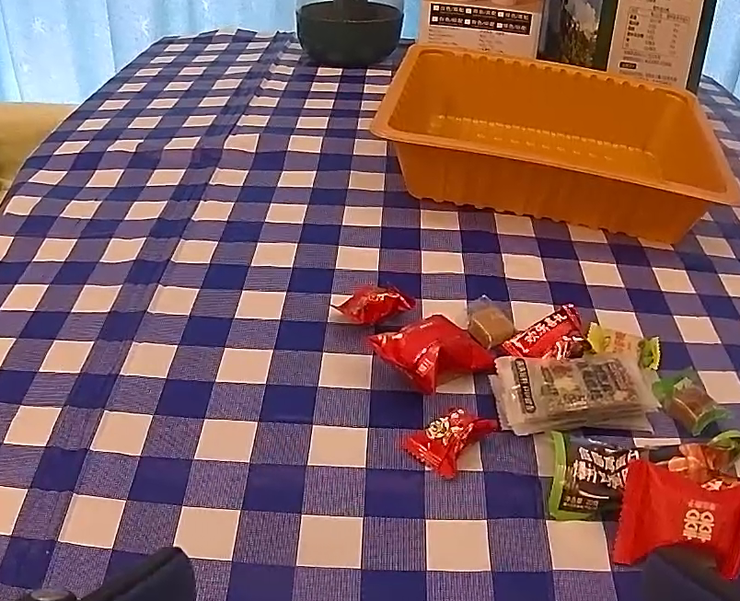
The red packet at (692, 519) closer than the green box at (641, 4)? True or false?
true
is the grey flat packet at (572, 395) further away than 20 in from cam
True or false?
false
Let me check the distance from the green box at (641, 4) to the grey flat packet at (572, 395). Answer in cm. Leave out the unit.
46.5
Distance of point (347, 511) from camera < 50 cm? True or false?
true
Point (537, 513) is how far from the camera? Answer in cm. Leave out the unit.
29.8
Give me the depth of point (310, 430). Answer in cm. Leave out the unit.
33.7
